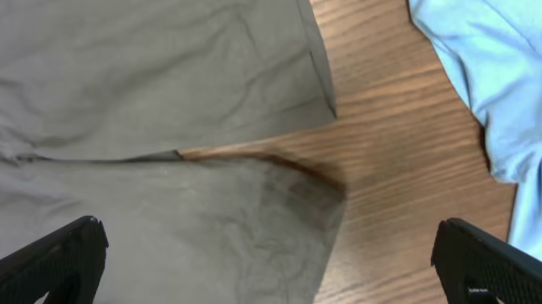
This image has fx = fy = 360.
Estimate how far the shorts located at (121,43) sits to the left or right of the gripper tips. left by 131 mm
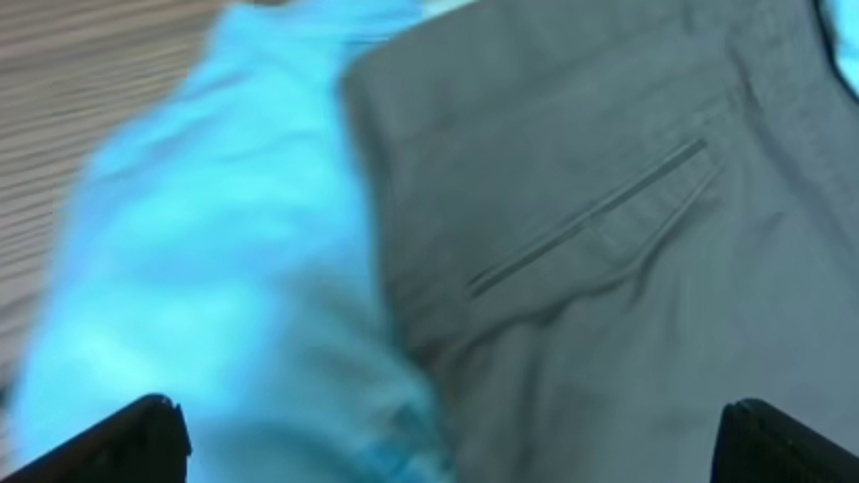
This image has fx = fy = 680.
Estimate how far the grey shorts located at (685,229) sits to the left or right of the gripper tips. right by 99 mm
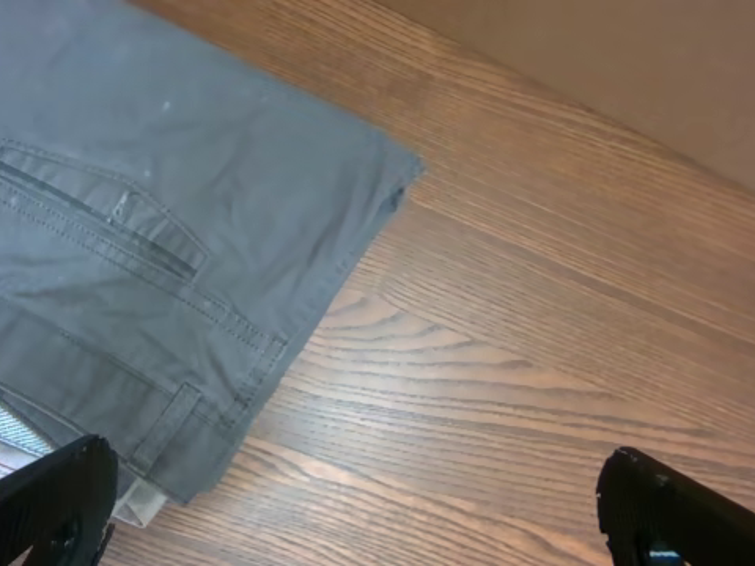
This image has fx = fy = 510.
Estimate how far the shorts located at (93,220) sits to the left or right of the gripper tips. left by 153 mm
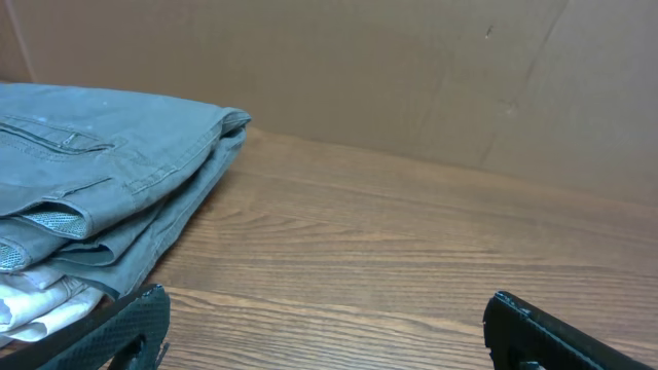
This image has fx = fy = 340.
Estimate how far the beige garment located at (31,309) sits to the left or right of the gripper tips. left by 197 mm
